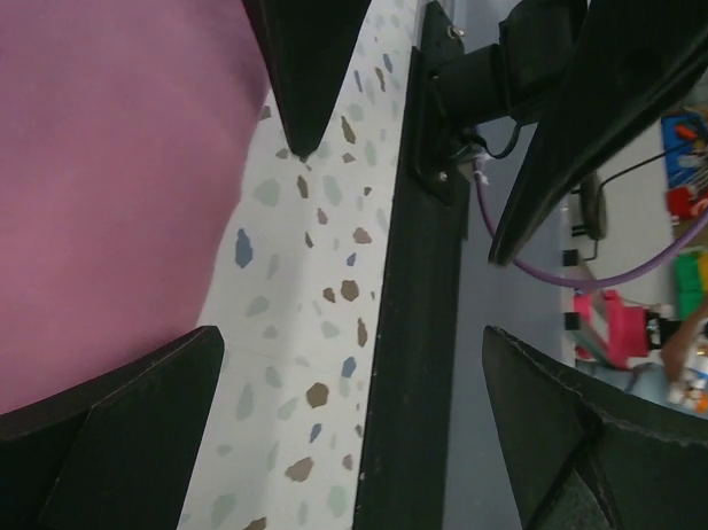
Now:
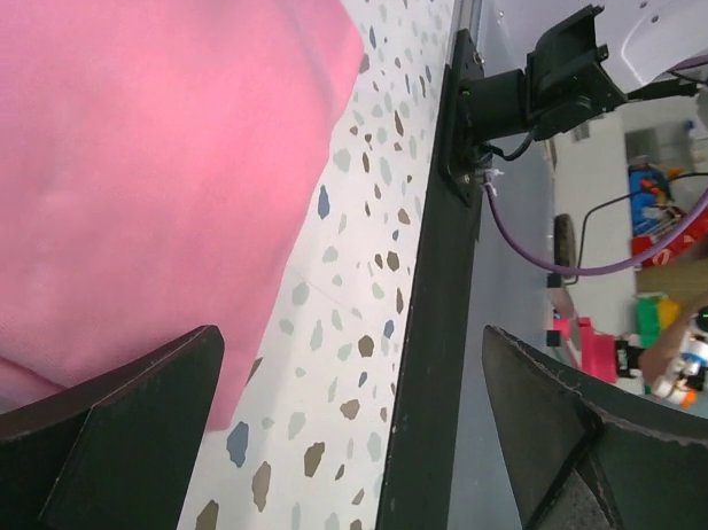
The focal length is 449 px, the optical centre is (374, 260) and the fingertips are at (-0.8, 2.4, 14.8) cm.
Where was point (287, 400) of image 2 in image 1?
[208, 486]
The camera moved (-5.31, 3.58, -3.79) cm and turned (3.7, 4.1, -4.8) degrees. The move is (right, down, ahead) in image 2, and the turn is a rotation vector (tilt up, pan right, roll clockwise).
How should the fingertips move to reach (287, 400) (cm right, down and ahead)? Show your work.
Match in image 1: (208, 486)
Lens distortion: small
With the camera's turn undone = (208, 486) rotated by (-3.7, -4.1, 4.8) degrees = (143, 514)
Disparity in x = 143 - 287 = -144 px
Pixels from centre = 143 - 374 = -231 px
Depth = (focal length * move right - pixels from centre * move ahead) / disparity = (449 * (-5.31) - (-231) * (-3.79)) / (-144) = (-2384.19 - 875.49) / (-144) = -3259.68 / (-144) = 22.6 cm
Right of the camera = (x - centre x) * depth / focal length = (287 - 374) * 22.6 / 449 = -4.4 cm
Down from the camera = (y - centre y) * depth / focal length = (400 - 260) * 22.6 / 449 = 7.0 cm
Offset = (right, down, depth) - fingertips = (-4.4, 7.0, 22.6) - (-0.8, 2.4, 14.8) = (-3.6, 4.6, 7.8) cm
Is that point where the fingertips would close? no
